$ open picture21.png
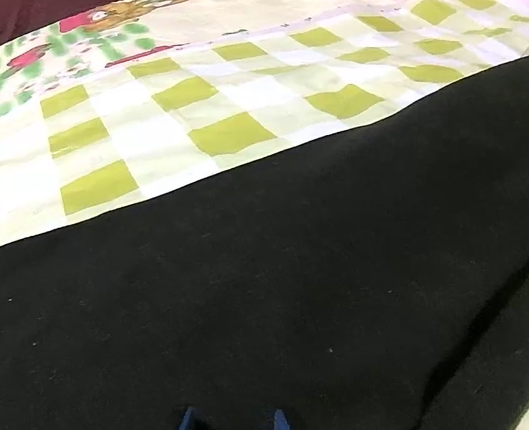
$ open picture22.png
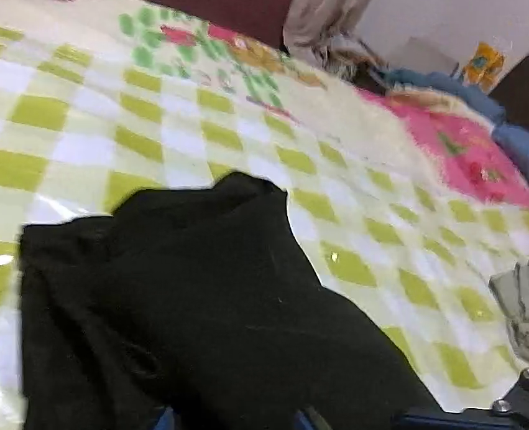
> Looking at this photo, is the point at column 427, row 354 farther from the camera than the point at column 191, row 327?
Yes.
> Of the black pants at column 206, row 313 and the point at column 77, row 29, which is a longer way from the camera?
The point at column 77, row 29.
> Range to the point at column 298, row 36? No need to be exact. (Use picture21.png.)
Approximately 60 cm.
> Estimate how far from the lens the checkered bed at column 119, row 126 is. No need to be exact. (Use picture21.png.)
Approximately 41 cm.
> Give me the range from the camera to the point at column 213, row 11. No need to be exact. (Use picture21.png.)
Approximately 75 cm.
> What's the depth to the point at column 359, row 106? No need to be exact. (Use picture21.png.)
Approximately 39 cm.
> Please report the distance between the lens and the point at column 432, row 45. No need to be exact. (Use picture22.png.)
Approximately 226 cm.
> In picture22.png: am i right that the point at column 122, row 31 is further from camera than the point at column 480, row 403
Yes.
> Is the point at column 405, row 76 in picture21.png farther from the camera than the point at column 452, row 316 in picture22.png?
No.
